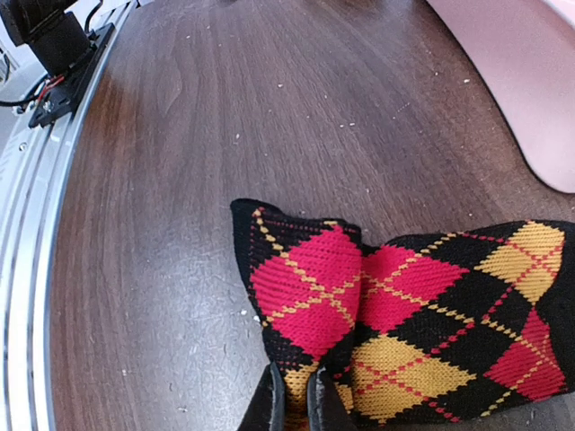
Prompt: how far to strafe and how far to raise or lower to aim at the argyle sock at x=437, y=327
Options: 0.048 m left; 0.015 m up | 0.048 m right; 0.015 m up
Response: 0.048 m right; 0.015 m up

Prompt: What's the approach-axis offset to the argyle sock at x=437, y=327 from the fingertips? (in metres)
Response: 0.005 m.

